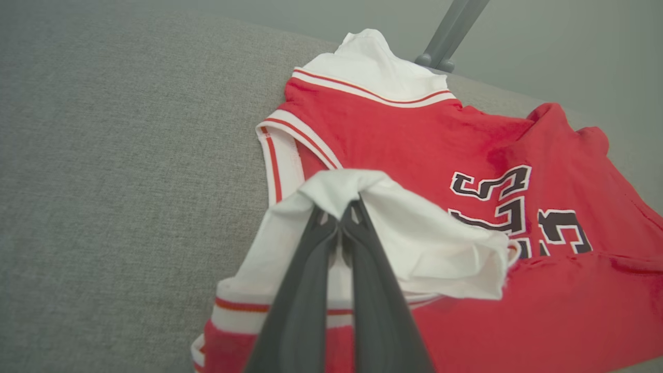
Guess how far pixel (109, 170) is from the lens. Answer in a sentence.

The distance between the lens and pixel (109, 170) is 14.4 cm.

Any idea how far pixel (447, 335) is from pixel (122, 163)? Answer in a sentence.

The distance separating pixel (447, 335) and pixel (122, 163) is roughly 20.9 cm.

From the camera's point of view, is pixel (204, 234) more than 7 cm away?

Yes.

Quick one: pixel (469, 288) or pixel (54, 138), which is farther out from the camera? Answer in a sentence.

From the camera's viewpoint, the farther of pixel (54, 138) and pixel (469, 288) is pixel (54, 138).

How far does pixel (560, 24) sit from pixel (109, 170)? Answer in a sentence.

Between pixel (109, 170) and pixel (560, 24), the distance is 85.9 cm.

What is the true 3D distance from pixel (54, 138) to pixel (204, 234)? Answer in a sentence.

Pixel (54, 138) and pixel (204, 234) sit about 11.5 cm from each other.

